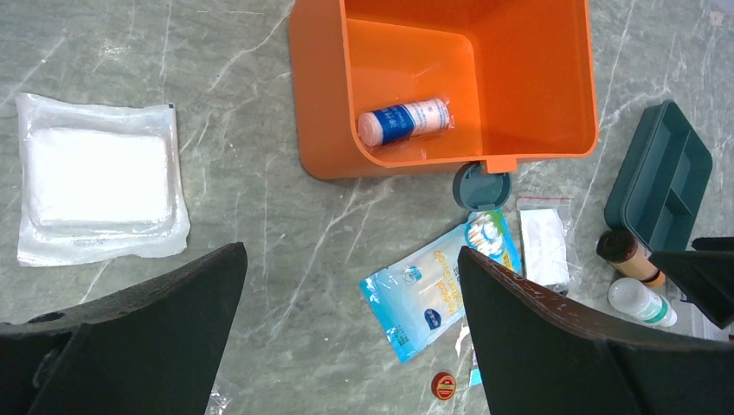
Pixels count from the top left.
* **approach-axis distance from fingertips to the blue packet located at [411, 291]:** 0.08 meters
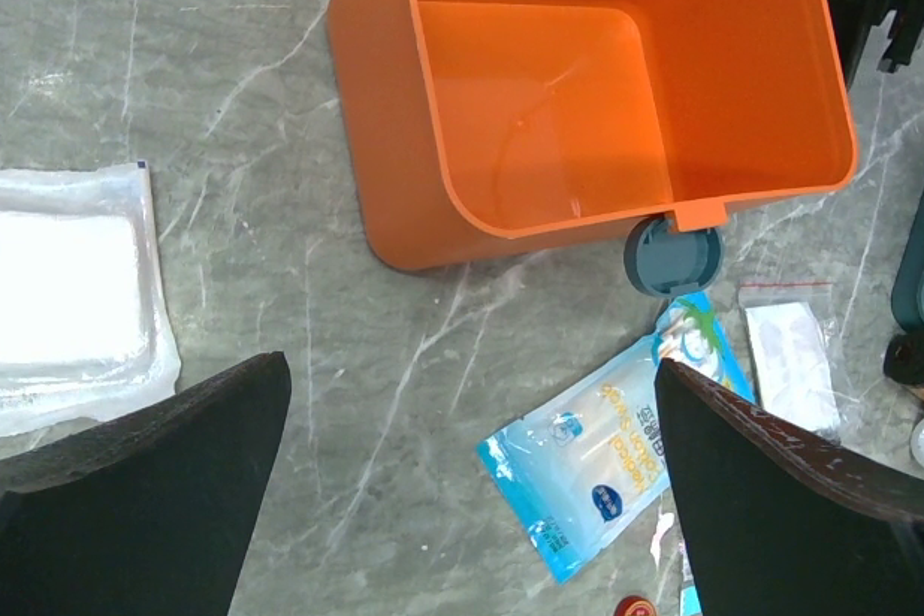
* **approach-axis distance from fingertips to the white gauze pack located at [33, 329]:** 0.07 meters
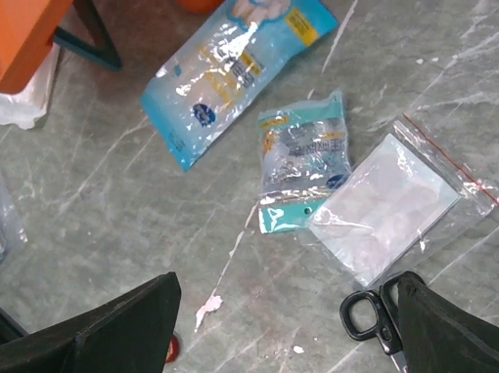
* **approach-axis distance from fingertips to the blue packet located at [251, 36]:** 0.27 meters
